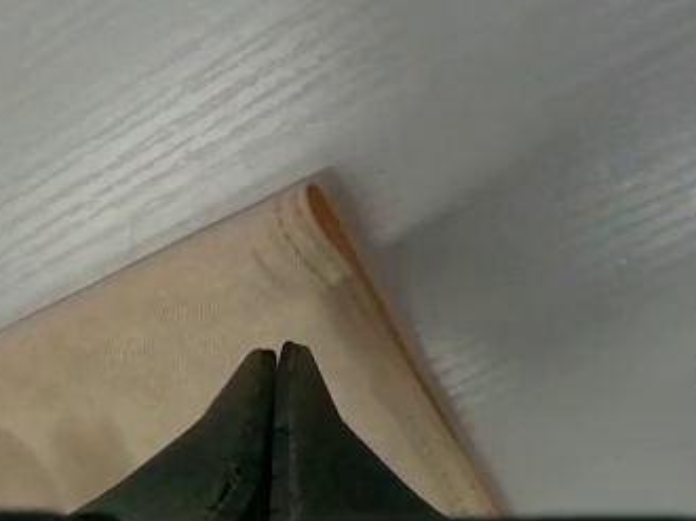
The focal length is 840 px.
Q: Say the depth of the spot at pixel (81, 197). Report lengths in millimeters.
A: 170 mm.
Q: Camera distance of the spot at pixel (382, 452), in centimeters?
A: 17.8 cm.
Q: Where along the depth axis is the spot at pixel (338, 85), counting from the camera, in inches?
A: 6.1 in.
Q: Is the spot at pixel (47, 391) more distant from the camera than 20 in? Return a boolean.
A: False
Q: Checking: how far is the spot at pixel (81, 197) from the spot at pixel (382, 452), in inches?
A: 3.3 in.
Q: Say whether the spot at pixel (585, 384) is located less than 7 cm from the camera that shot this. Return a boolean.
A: False
